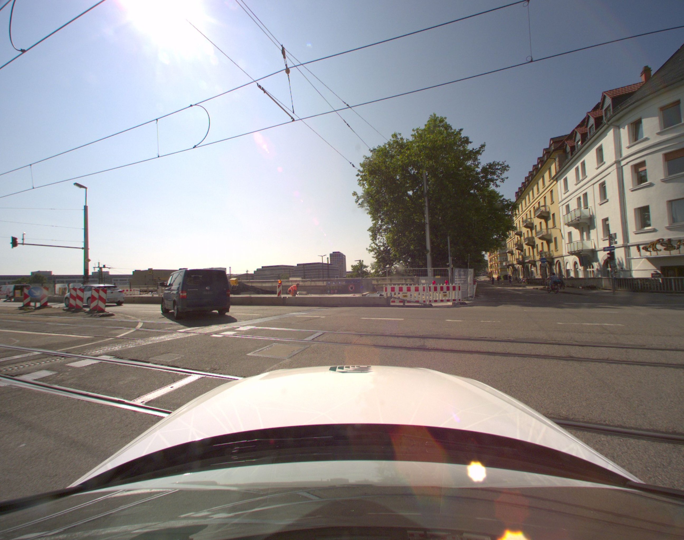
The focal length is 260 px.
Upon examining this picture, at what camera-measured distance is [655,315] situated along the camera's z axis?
26.9ft

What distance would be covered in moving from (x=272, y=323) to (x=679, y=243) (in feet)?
87.3

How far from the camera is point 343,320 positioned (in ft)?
28.6

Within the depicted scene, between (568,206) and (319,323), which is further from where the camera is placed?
(568,206)

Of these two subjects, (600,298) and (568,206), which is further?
(568,206)

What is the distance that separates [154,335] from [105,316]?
7010 mm

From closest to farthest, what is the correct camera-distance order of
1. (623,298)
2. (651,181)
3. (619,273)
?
1. (623,298)
2. (651,181)
3. (619,273)

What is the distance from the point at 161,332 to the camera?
7.25 m

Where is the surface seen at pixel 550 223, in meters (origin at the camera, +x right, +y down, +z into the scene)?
(30.91, -6.69, 38.79)

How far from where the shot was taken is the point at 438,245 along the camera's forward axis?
75.8ft

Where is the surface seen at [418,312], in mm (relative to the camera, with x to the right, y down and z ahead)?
(2901, 1745, 10293)

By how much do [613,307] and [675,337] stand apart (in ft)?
22.5

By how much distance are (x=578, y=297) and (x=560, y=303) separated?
16.1ft

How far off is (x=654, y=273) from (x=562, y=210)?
17.5 metres

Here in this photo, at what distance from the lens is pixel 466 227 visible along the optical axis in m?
20.3

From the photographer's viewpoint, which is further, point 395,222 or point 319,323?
point 395,222

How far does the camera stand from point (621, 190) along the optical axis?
70.0ft

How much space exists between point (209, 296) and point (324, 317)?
14.7ft

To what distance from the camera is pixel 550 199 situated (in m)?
38.3

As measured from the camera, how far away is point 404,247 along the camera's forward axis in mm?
23832

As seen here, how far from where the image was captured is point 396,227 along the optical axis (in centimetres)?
2269

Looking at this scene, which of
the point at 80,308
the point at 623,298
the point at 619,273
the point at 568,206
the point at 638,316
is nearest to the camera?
the point at 638,316

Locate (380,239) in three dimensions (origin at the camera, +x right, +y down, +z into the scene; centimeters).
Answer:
(400, -334, 3001)
